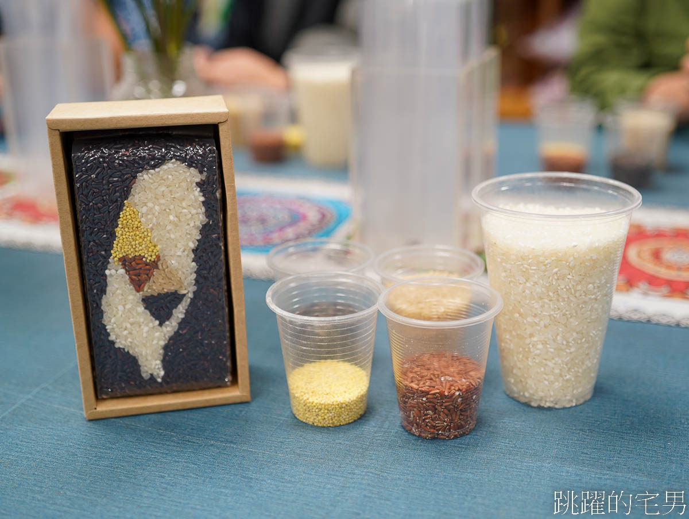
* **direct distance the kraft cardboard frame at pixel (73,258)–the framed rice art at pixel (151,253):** 0.040 m
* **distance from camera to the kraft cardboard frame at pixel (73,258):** 0.543 m
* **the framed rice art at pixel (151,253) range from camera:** 0.548 m
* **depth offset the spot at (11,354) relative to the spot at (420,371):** 0.089 m
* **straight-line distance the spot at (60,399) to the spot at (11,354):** 0.062 m
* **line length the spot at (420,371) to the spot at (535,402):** 0.076 m
